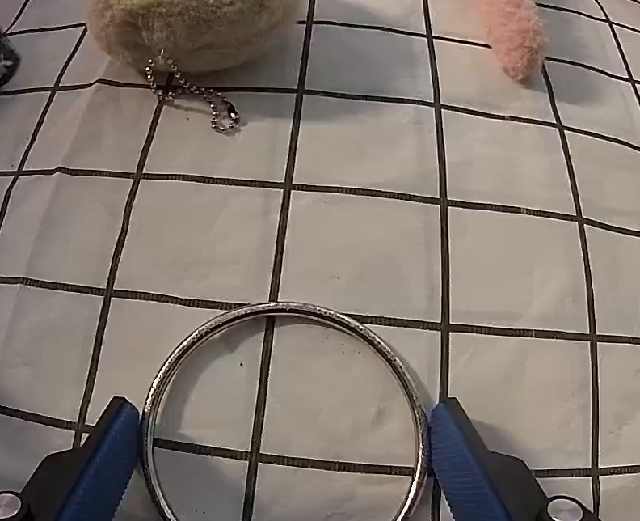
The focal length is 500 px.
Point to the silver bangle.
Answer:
(284, 310)

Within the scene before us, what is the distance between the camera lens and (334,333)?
0.426 feet

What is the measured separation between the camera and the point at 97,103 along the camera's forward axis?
0.523 feet

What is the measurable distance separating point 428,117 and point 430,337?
0.247 feet

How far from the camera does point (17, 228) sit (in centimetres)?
13.9

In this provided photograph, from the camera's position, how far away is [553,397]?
123mm

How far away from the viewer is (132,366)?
0.123 metres

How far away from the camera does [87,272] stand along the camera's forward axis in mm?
133

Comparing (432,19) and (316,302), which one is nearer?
(316,302)

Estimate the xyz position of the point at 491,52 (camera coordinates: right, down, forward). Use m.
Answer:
(0.069, -0.082, 0.177)

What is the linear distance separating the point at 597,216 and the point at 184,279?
0.132 meters

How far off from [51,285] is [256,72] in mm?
99

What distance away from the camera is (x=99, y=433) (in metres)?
0.093

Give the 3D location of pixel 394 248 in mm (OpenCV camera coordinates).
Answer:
(21, -3, 140)

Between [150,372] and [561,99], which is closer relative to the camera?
[150,372]

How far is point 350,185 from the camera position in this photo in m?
0.148

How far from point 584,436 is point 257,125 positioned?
136 millimetres

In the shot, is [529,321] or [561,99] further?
[561,99]
